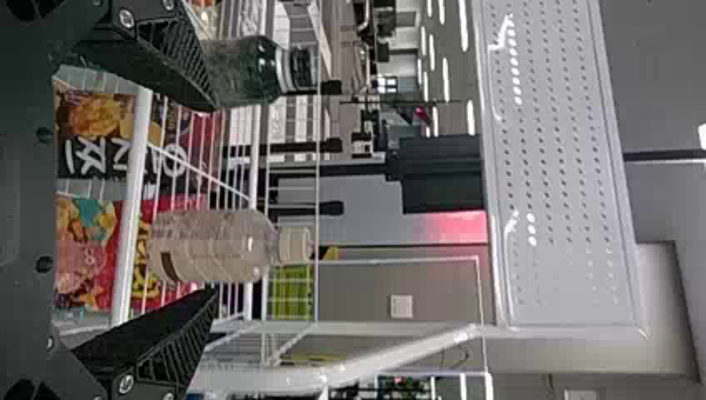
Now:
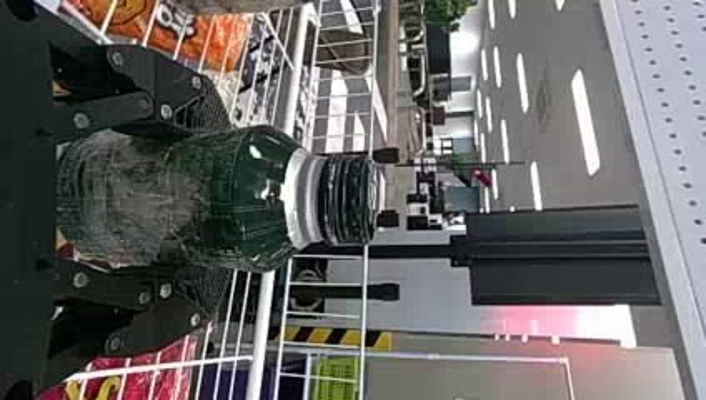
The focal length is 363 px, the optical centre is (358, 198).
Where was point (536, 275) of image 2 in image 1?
[454, 186]
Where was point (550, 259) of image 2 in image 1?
[464, 172]
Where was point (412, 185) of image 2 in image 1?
[356, 123]
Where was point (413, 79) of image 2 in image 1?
[357, 12]
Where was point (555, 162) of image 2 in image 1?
hidden
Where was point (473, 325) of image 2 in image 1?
[406, 236]
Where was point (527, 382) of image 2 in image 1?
[447, 278]
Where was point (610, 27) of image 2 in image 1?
out of view
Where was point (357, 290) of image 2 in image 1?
[307, 207]
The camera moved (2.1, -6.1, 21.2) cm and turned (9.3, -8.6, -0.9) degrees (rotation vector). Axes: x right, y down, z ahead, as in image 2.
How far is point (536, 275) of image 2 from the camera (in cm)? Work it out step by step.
Match in image 1: (454, 186)
Lens distortion: small
Without the rotation = (454, 186) rotated by (-9.3, 8.6, 0.9) degrees = (516, 248)
Disparity in y = 248 - 275 = -27 px
Pixels from centre = 248 - 198 = 50 px
Depth = (focal length · move down - pixels from centre · move ahead) / disparity = (363 · (-6.1) - 50 · 21.2) / (-27) = (-2214.3 - 1060) / (-27) = -3274.3 / (-27) = 121.3 cm
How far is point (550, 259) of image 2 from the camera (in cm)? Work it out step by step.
Match in image 1: (464, 172)
Lens distortion: small
Without the rotation = (464, 172) rotated by (-9.3, 8.6, 0.9) degrees = (527, 234)
Disparity in y = 234 - 259 = -25 px
Pixels from centre = 234 - 198 = 36 px
Depth = (focal length · move down - pixels from centre · move ahead) / disparity = (363 · (-6.1) - 36 · 21.2) / (-25) = (-2214.3 - 763.2) / (-25) = -2977.5 / (-25) = 119.1 cm
